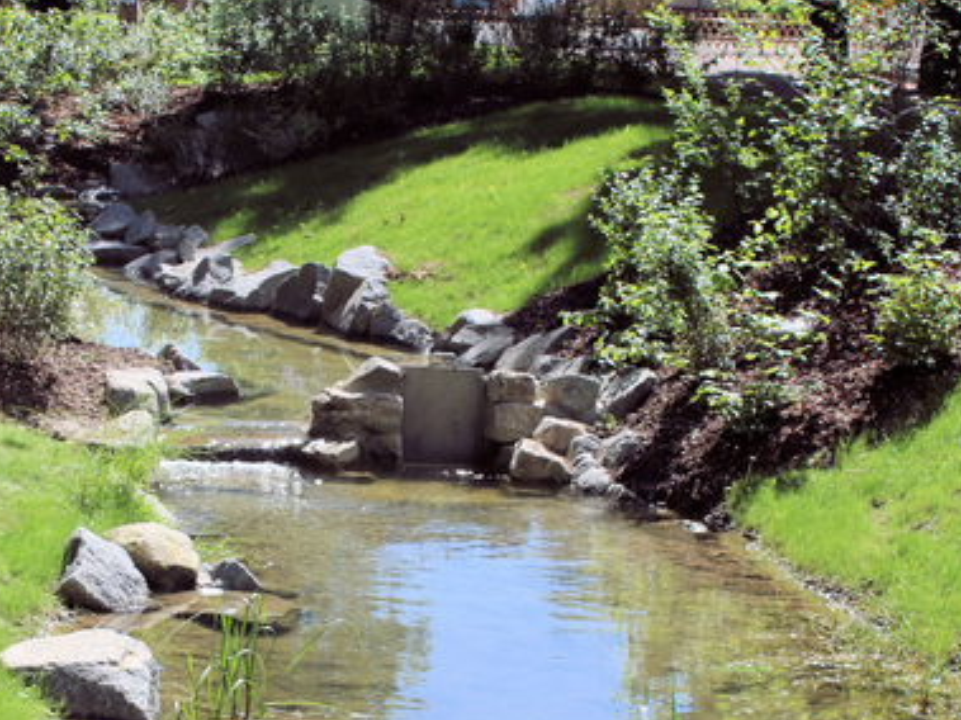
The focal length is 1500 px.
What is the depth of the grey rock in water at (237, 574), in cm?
1048.4
